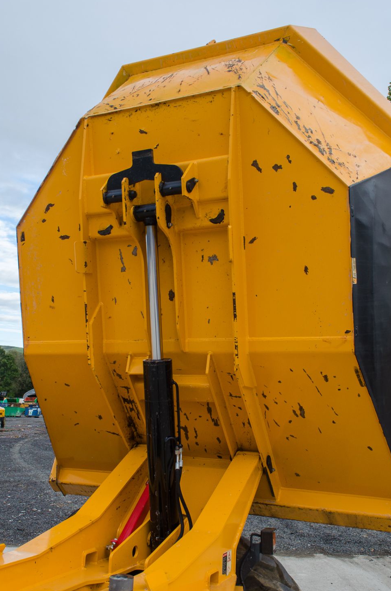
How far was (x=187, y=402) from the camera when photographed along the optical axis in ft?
9.23

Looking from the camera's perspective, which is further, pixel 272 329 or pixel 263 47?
pixel 263 47

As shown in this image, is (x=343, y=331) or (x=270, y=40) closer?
(x=343, y=331)

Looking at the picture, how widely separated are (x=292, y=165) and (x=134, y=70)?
1.65m

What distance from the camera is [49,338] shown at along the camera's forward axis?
3.00 meters

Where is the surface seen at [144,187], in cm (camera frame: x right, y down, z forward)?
(-25, -53, 266)

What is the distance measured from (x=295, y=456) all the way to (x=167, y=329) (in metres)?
0.93

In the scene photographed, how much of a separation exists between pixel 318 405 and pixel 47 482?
9402 millimetres

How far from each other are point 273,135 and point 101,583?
2278 millimetres

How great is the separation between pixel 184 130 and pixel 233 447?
5.43ft

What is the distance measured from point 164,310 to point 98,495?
1.06 meters

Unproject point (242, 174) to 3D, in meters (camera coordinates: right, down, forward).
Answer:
(0.23, -0.58, 2.60)

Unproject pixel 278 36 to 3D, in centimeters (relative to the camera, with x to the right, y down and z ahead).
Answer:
(47, -147, 310)

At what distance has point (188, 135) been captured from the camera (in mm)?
2688

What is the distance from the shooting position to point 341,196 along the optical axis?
7.81ft

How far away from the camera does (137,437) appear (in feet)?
10.3

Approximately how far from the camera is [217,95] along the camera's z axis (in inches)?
104

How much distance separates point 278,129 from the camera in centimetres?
251

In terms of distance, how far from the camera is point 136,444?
10.3 feet

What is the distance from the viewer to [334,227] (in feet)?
7.88

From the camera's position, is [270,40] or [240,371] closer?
[240,371]
